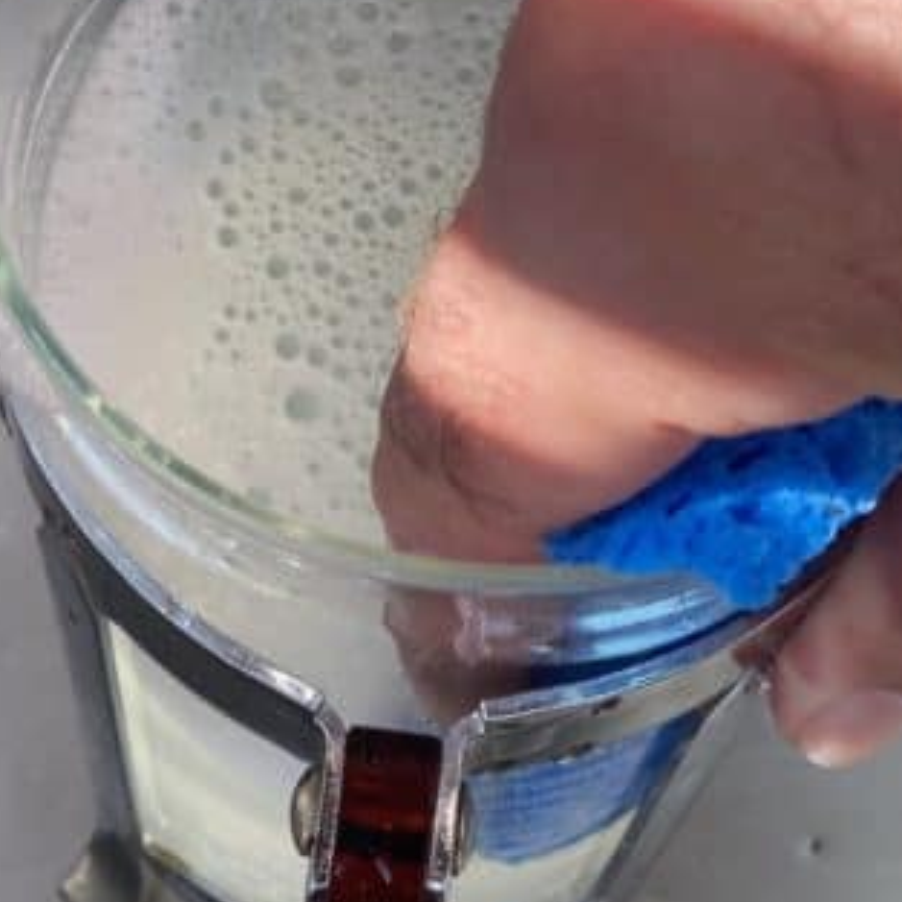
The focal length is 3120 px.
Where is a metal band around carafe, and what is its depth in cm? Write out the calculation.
Pixel: (462, 742)
Edges: (93, 609), (727, 690)
Apparent size = sqrt((727 - 93)**2 + (690 - 609)**2) = 639 px
Physical size ~ 8.2 cm
Distance = focal length * physical size / apparent size = 3120 * 8.2 / 639 = 40.0 cm
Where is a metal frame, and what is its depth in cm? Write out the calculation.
Pixel: (318, 739)
Edges: (76, 693), (681, 814)
Apparent size = sqrt((681 - 76)**2 + (814 - 693)**2) = 617 px
Physical size ~ 8.1 cm
Distance = focal length * physical size / apparent size = 3120 * 8.1 / 617 = 41.0 cm
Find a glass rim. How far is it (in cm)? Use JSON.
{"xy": [15, 289], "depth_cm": 37.0}
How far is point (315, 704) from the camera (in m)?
0.402
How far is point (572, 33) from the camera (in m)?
0.307
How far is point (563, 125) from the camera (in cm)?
30.9
